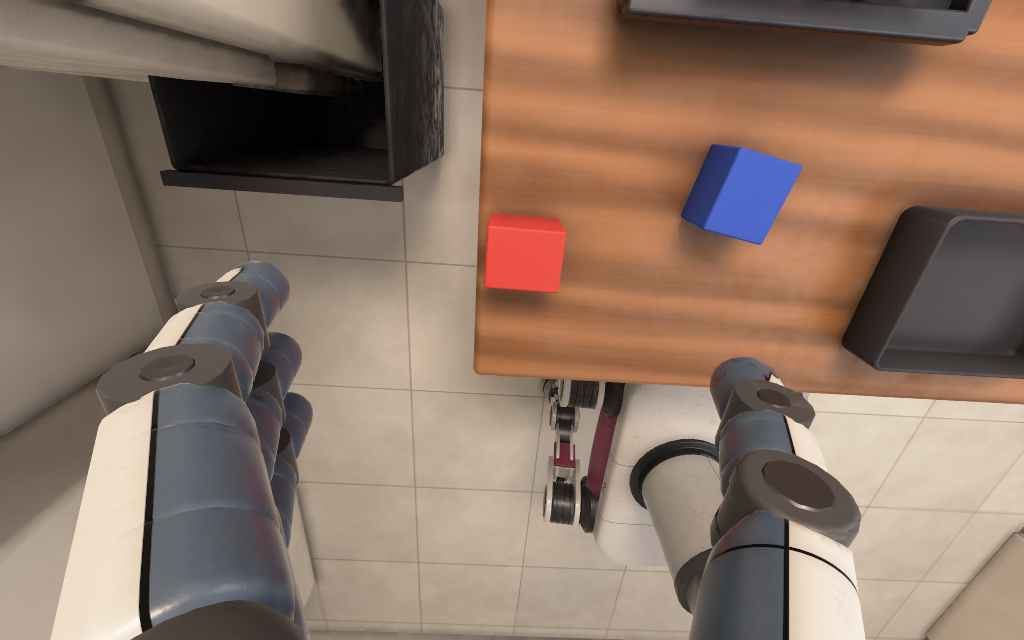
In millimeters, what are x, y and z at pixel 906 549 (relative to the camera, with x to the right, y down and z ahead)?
(1687, 981, 1775)

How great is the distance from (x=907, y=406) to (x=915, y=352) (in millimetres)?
1454

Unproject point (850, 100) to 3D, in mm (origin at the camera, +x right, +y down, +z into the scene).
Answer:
(260, -169, 319)

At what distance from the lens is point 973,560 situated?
1.811 m

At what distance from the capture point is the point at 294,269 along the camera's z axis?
1.210m

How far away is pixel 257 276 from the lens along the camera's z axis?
11.0 centimetres

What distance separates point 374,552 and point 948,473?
228.8 centimetres

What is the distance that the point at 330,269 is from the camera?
3.972ft

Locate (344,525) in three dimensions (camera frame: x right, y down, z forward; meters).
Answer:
(-0.678, 0.832, 1.682)

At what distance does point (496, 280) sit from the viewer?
328 millimetres

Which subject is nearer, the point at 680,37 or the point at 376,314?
the point at 680,37

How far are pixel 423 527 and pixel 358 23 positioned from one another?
1.673m

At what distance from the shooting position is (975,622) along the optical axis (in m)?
1.840

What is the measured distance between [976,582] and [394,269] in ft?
9.235

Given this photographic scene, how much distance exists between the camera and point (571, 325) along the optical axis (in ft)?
1.317

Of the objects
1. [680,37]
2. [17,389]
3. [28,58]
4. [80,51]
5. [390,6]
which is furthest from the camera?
[17,389]

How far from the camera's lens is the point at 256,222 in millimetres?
1150

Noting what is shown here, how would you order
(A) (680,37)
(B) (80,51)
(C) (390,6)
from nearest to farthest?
1. (A) (680,37)
2. (B) (80,51)
3. (C) (390,6)

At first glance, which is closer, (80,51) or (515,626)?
(80,51)

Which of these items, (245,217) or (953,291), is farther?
(245,217)

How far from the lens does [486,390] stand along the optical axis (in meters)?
1.400

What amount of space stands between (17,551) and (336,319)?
2.511 feet

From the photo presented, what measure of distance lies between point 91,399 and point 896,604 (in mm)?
3155
